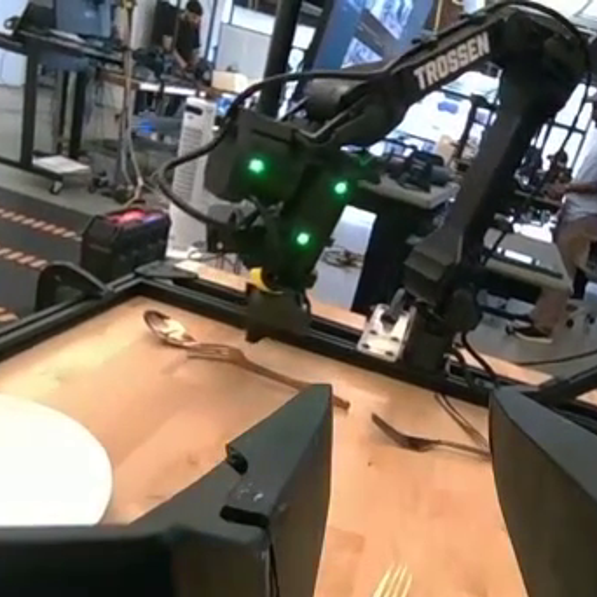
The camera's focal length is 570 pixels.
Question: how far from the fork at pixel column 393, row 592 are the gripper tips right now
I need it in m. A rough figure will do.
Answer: 0.31

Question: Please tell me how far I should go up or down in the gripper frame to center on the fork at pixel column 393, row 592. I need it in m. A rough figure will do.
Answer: down 0.24

